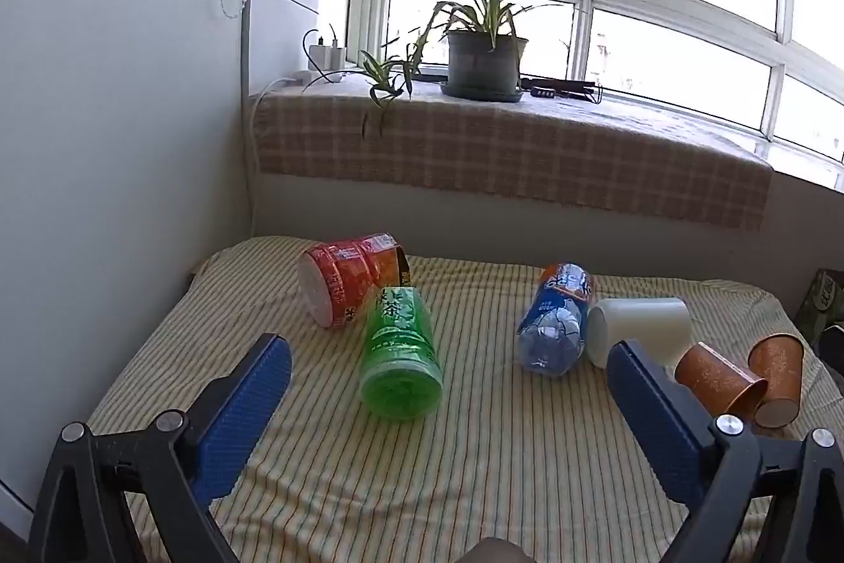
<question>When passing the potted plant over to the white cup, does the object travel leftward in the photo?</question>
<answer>no</answer>
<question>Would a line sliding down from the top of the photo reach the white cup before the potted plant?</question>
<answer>no</answer>
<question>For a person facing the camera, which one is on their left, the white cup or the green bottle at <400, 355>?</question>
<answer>the white cup</answer>
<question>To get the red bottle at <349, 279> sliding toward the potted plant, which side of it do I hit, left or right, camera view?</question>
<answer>left</answer>
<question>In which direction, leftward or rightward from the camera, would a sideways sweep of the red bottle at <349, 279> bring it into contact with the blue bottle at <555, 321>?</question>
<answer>rightward</answer>
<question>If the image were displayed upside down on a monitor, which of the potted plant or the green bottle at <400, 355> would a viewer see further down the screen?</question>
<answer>the potted plant</answer>
